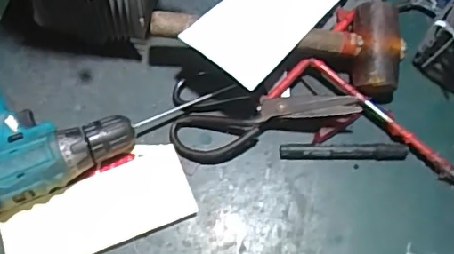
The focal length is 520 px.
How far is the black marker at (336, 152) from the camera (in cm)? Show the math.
Edge pixels: (278, 151), (408, 151)
Real size across the line of sight ≈ 13.7 cm
Size in the image = 408 - 278 = 130 px
Depth = focal length · real size / size in the image = 520 · 13.7 / 130 = 54.8 cm
